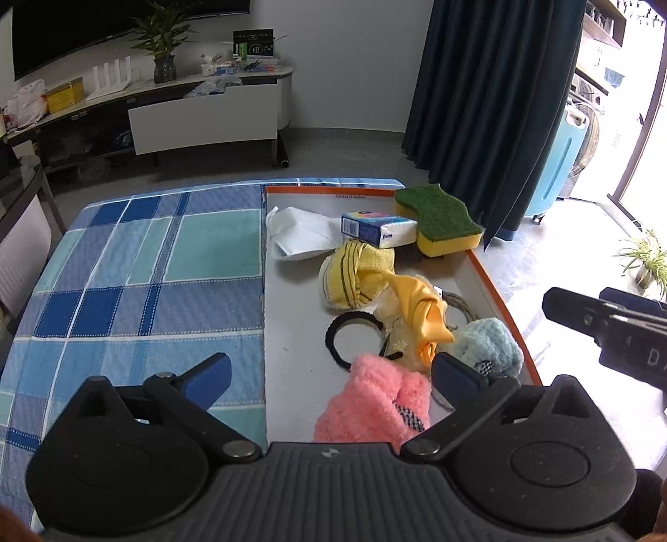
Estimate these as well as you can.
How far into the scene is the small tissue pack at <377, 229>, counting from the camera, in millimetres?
About 291 mm

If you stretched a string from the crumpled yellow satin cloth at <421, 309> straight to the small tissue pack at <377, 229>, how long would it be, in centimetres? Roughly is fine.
About 10 cm

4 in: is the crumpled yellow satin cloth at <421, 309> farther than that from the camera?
Yep

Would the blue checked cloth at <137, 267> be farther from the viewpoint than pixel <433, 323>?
Yep

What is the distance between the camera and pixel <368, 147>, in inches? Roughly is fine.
About 62 in

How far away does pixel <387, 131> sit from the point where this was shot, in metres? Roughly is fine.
About 1.61 m

